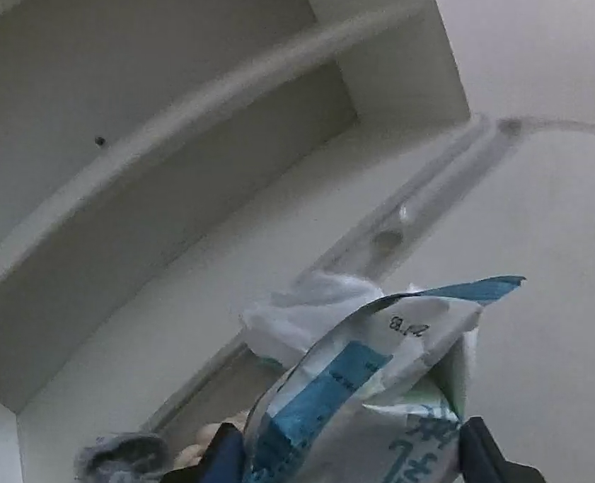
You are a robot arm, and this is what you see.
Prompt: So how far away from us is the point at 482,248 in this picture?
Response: 9.1 in

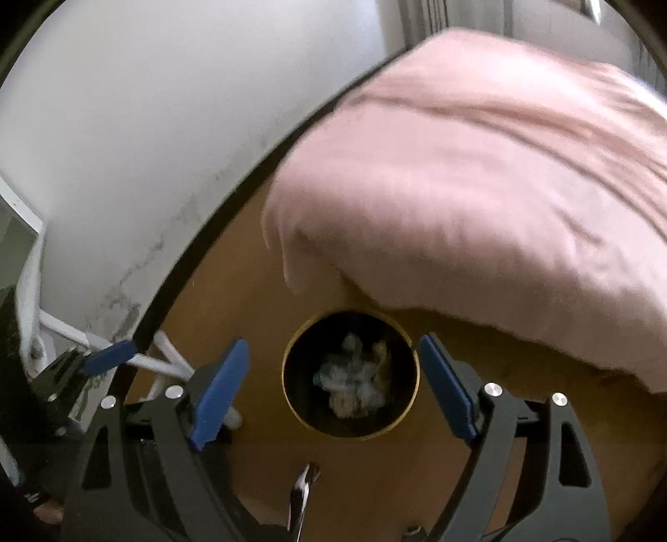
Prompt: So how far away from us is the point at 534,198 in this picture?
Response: 11.5 in

